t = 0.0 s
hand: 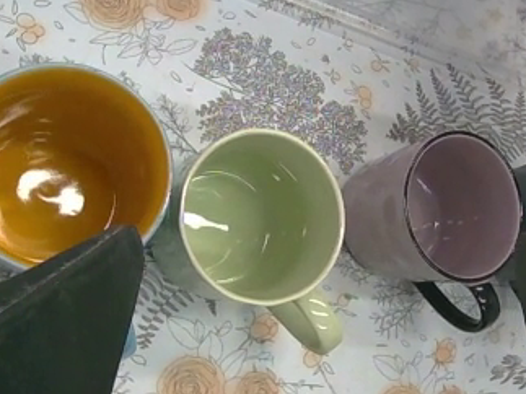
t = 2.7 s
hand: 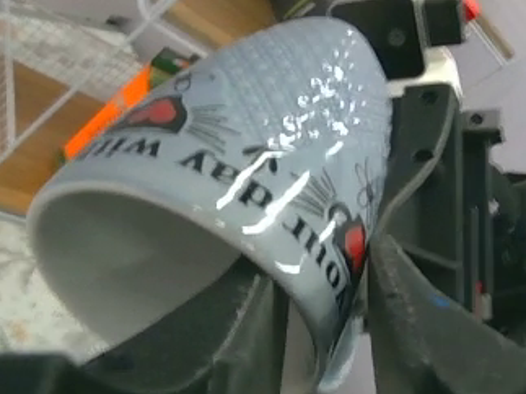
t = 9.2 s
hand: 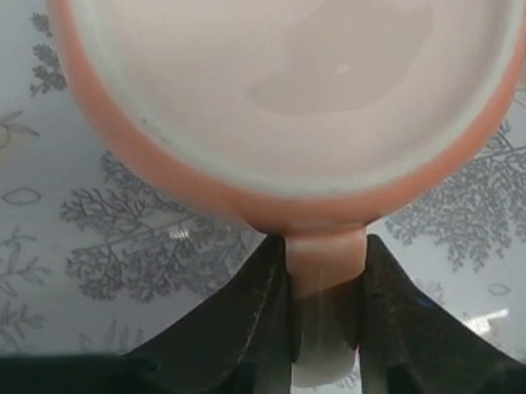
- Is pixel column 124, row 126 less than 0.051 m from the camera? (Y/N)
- N
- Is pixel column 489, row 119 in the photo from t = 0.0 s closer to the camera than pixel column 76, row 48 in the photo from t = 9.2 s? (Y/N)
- N
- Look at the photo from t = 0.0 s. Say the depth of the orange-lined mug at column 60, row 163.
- 0.357 m
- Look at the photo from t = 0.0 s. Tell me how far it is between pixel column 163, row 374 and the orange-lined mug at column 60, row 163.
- 0.132 m
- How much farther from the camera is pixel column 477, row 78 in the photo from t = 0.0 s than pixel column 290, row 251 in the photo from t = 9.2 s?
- 0.379 m
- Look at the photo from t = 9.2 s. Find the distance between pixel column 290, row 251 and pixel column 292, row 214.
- 0.013 m
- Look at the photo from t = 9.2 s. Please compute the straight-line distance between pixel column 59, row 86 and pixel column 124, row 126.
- 0.094 m
